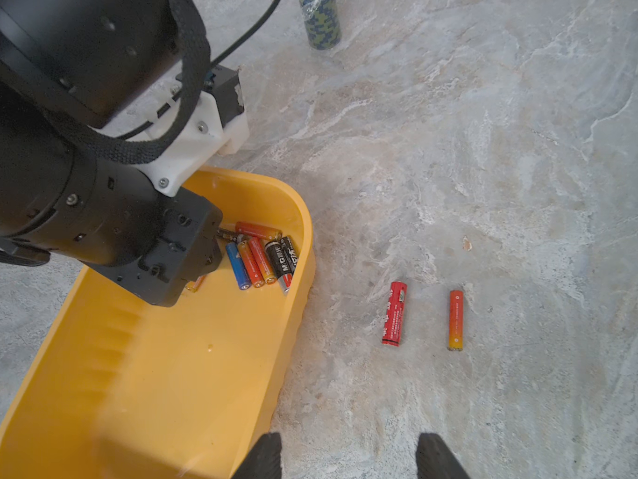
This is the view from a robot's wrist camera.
- How far forward until the jaws are level with the orange-red battery located at <244, 251>? [centimeters] Just the number.
= 19.9
- Checking alignment with the yellow storage box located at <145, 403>: does the arm go left or right?
= left
- How far do I need to slide sideways to line up with the orange battery located at <456, 298>? [centimeters] Just the number. Positive means right.
= +8.5
- Gripper pointing at the red battery located at <397, 290> with under 3 cm of offset from its axis? (Y/N)
= N
- How far apart sideways are the gripper tips and the orange-red battery located at <244, 251>, and in what direction? [centimeters] Just the number. Use signs: + is right.
= -9.6
- Going 5 cm along the direction the fingers point: short of the yellow storage box still? (Y/N)
= Y
